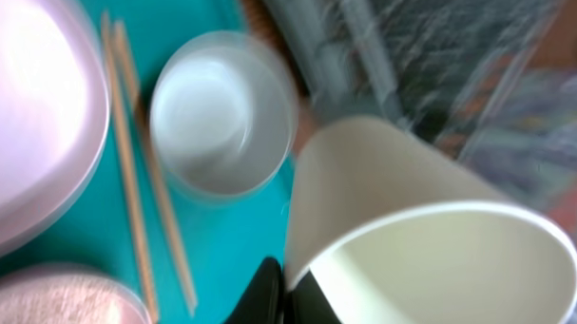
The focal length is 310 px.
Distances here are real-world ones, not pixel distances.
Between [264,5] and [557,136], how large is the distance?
86.1cm

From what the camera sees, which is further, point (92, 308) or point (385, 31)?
point (385, 31)

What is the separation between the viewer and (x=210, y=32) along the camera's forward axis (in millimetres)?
252

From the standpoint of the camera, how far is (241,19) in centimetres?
26.8

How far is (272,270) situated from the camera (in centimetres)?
8.1

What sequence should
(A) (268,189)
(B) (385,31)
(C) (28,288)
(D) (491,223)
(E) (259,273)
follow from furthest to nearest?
(B) (385,31) → (A) (268,189) → (C) (28,288) → (D) (491,223) → (E) (259,273)

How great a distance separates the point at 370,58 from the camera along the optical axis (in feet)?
0.802

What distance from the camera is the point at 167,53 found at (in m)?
0.234

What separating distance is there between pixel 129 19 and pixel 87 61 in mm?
45

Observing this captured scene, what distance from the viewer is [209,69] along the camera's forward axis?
0.253 meters

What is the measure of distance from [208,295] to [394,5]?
39.0 centimetres

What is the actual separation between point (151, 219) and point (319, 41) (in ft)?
0.667

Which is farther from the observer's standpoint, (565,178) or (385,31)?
(565,178)

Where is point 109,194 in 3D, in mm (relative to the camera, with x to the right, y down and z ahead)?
(-131, 24, 224)

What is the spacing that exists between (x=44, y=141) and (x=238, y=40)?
0.539 ft

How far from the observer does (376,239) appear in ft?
0.430

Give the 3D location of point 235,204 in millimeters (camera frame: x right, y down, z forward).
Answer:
(-51, 41, 296)

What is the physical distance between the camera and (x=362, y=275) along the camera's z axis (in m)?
0.128

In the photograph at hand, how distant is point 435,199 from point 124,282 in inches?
9.89

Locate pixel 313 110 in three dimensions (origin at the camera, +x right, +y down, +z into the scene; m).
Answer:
(0.026, -0.056, 0.335)

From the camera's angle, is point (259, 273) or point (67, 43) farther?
point (67, 43)

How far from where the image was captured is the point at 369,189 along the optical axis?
7.9 centimetres

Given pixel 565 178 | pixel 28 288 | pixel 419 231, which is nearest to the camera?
pixel 419 231
